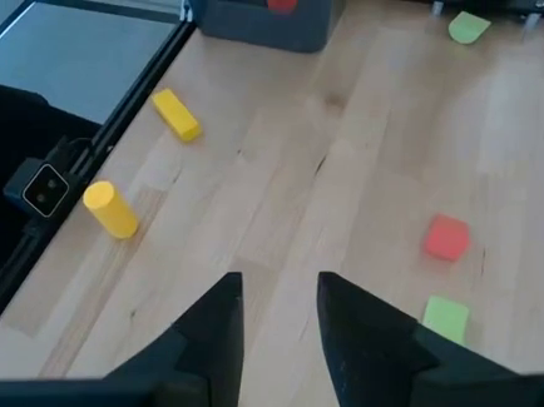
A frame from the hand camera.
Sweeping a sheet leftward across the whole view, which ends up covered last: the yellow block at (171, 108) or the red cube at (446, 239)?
the yellow block

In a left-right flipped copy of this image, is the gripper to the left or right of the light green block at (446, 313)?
right

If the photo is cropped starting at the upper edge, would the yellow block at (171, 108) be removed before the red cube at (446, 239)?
yes

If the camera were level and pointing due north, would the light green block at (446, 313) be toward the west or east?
east

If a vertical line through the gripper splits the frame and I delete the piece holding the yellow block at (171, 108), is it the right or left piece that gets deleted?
left

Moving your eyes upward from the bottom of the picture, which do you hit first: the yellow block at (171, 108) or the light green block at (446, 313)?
the light green block

